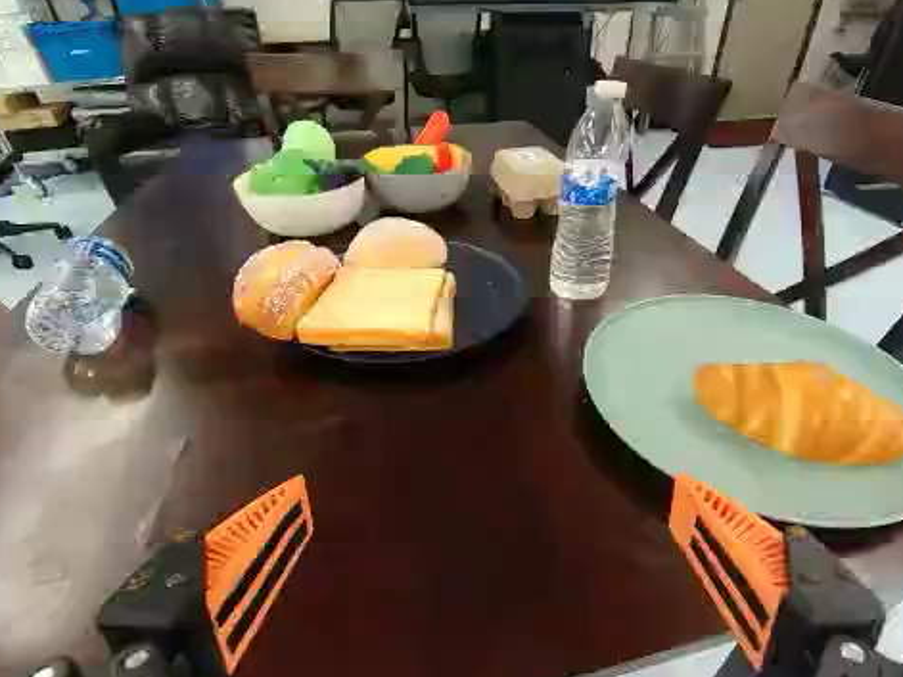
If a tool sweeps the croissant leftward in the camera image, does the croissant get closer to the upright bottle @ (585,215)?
Yes.
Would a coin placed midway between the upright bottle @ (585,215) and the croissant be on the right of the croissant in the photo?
No.
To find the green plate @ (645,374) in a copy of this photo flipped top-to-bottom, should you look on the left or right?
Right.
